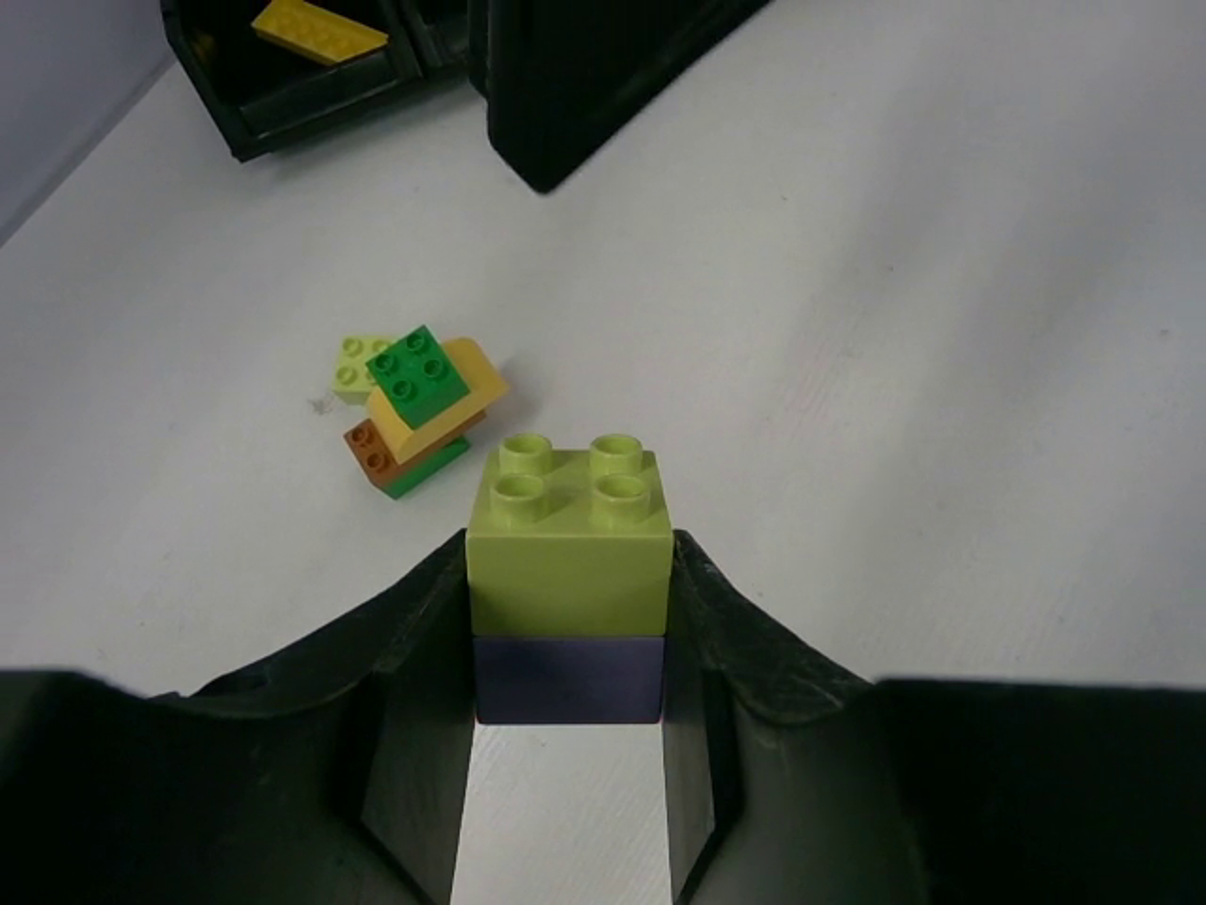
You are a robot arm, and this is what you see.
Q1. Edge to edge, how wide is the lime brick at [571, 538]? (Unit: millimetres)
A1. approximately 30 mm

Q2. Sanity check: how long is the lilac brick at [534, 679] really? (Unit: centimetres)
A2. approximately 3.0 cm

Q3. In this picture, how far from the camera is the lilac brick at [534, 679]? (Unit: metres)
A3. approximately 0.120 m

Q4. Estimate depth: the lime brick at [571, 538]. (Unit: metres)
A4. approximately 0.108 m

